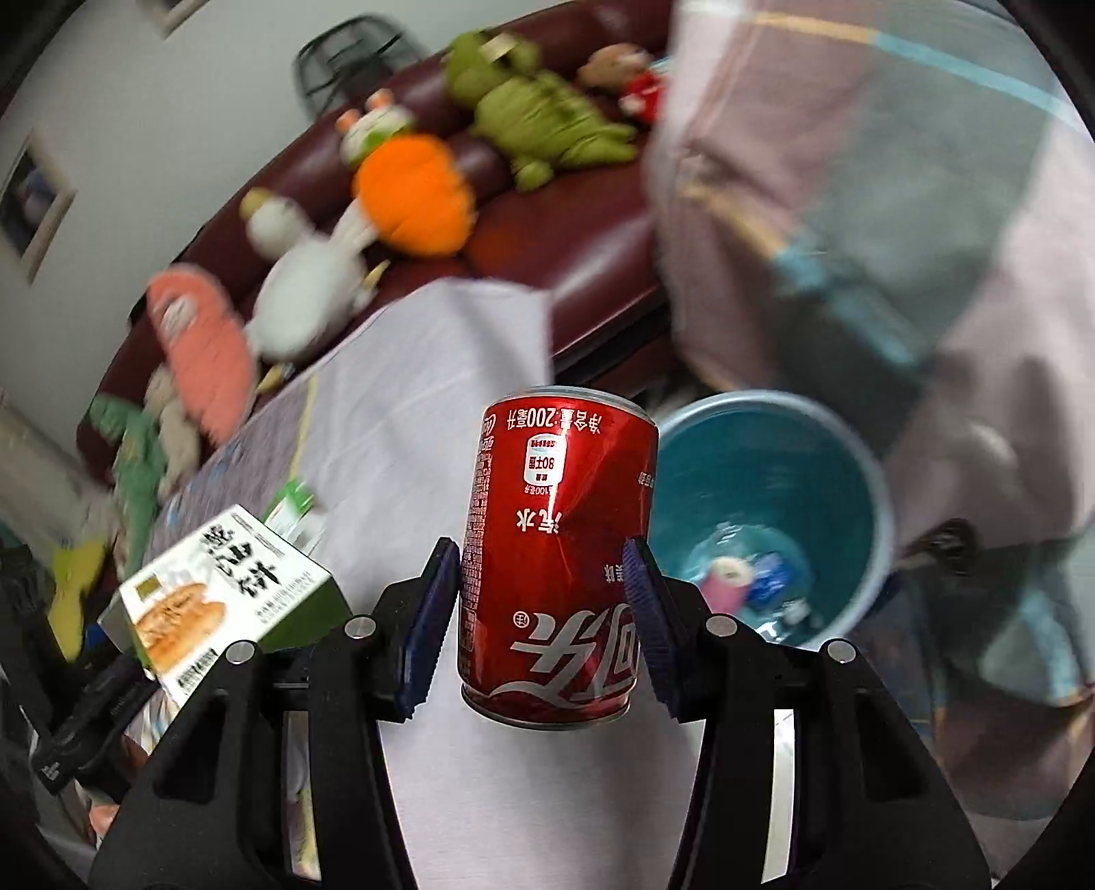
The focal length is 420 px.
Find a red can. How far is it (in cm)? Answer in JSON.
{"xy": [564, 467], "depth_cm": 10.6}
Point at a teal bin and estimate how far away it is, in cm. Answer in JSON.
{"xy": [754, 467], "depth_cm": 39.5}
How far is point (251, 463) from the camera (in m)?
0.553
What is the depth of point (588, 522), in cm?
10.5
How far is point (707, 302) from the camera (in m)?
0.396
